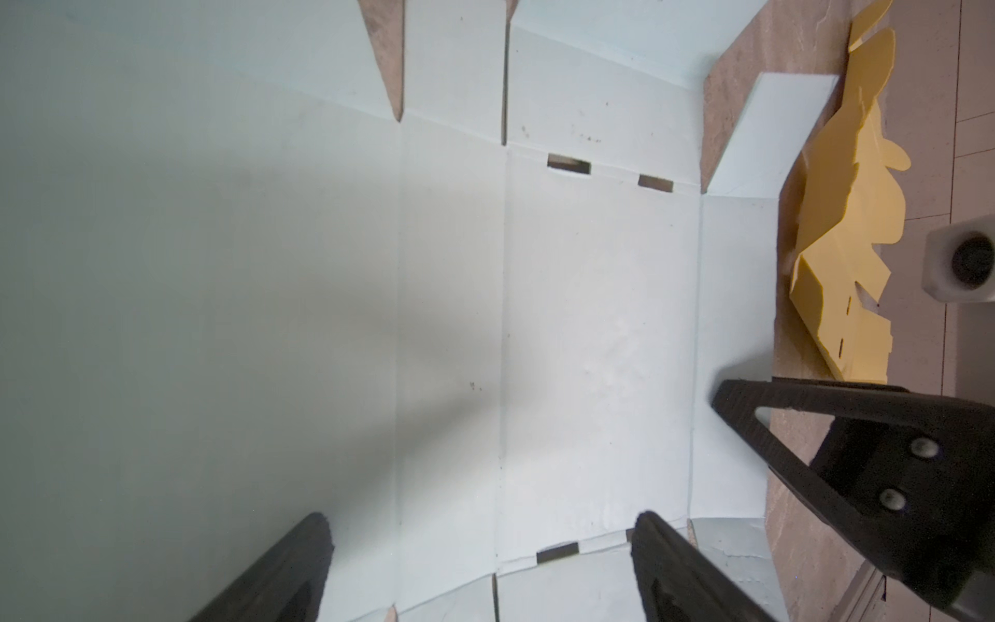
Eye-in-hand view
**Question:** Figure out the three-component gripper-frame offset to the yellow paper cut-out located at 834,249. Round it.
**Answer:** 0.33 m to the right / 0.01 m up / 0.26 m forward

